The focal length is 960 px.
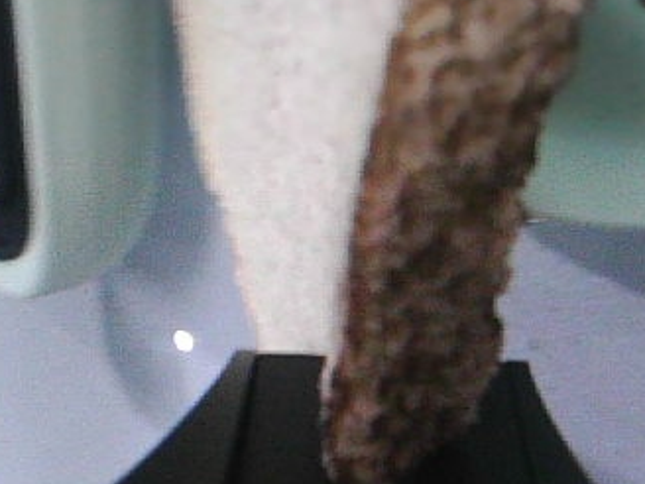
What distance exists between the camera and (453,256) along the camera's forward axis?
0.08 metres

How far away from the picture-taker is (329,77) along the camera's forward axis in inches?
4.45

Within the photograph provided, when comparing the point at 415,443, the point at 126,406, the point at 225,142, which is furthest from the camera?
the point at 126,406

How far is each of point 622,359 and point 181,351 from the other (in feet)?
0.53

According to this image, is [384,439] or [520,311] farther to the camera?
[520,311]

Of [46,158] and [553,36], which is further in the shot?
[46,158]

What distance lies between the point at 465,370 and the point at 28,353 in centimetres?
33.8

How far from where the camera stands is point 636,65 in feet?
0.55

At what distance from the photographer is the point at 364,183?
0.08 metres

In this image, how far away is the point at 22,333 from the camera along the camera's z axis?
15.63 inches

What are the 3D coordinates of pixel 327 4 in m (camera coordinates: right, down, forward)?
(0.001, -0.027, 0.109)

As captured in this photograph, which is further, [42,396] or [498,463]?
[42,396]

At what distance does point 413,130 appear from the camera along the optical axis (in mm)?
74

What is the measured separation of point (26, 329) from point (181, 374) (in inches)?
4.23

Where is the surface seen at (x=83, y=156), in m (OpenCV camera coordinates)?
(-0.055, -0.020, 0.226)

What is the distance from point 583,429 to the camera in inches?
7.93

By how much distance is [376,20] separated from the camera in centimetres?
10.4

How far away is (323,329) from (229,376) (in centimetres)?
2.3

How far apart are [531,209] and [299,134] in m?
0.07

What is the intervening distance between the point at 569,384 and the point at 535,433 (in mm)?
111

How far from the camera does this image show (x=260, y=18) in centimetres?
12.2

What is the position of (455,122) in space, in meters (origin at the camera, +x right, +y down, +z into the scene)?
(0.010, -0.009, 0.073)

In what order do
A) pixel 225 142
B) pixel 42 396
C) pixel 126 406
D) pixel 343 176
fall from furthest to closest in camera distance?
pixel 42 396 → pixel 126 406 → pixel 225 142 → pixel 343 176
